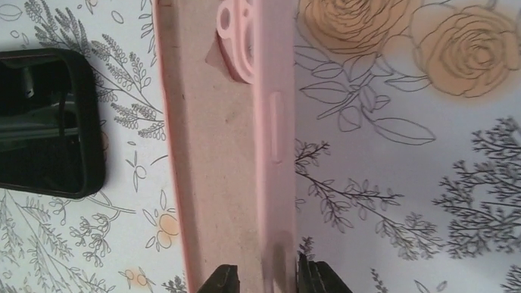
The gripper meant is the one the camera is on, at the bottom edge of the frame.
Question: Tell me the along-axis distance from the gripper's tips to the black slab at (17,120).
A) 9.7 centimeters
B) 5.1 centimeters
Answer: A

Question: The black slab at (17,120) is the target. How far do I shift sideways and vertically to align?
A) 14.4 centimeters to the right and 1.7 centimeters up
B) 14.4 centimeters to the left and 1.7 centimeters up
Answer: B

